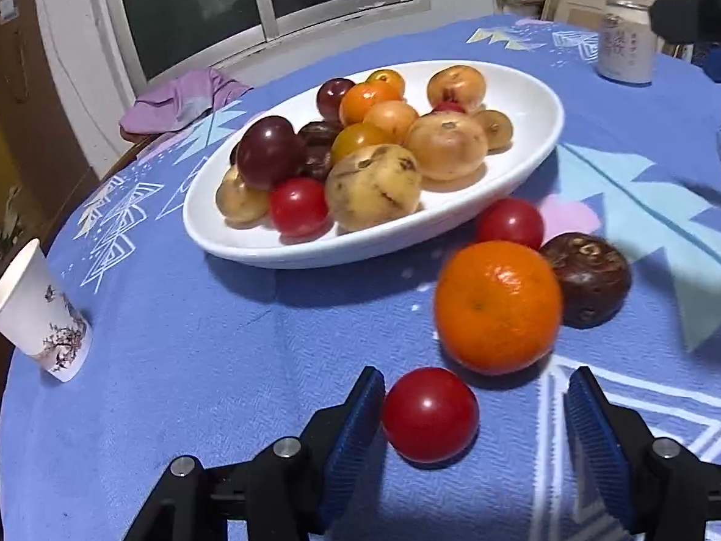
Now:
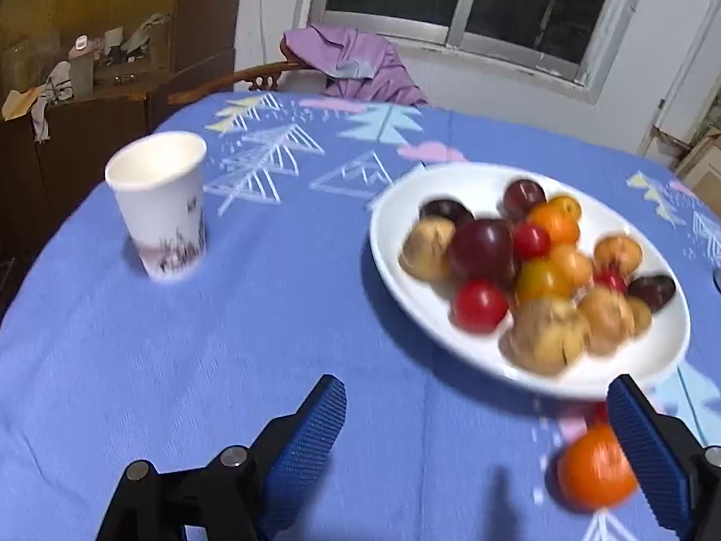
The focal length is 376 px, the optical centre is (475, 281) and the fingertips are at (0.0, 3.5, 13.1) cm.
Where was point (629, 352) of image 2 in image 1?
[499, 164]
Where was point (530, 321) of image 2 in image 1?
[335, 185]
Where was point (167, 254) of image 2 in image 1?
[57, 351]
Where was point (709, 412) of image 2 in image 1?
[649, 187]
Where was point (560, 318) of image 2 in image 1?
[367, 163]
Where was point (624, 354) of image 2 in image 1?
[494, 169]
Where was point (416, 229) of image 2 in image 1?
[222, 184]
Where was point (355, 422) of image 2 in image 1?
[219, 388]
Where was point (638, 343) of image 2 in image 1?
[507, 151]
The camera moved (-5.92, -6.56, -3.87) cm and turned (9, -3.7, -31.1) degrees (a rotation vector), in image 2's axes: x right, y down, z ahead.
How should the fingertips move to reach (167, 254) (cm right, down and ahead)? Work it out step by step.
Match in image 1: (57, 351)
Lens distortion: too large to triangulate
Depth ≈ 18.3 cm
Right of the camera ≈ -20.0 cm
Down from the camera ≈ -1.7 cm
From the fingertips = (right, down, depth) − fingertips = (-20.0, -1.7, 18.3) − (0.0, 3.5, 13.1) = (-20.0, -5.2, 5.2) cm
Would the fingertips close on that exact spot? no
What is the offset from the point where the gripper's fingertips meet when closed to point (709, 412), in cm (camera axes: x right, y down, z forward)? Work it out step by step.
Match in image 1: (649, 187)
Lens distortion: too large to triangulate
Depth ≈ 24.5 cm
Right of the camera ≈ 18.7 cm
Down from the camera ≈ 10.4 cm
From the fingertips = (right, down, depth) − fingertips = (18.7, 10.4, 24.5) − (0.0, 3.5, 13.1) = (18.7, 6.9, 11.4) cm
Would the fingertips close on that exact spot? no
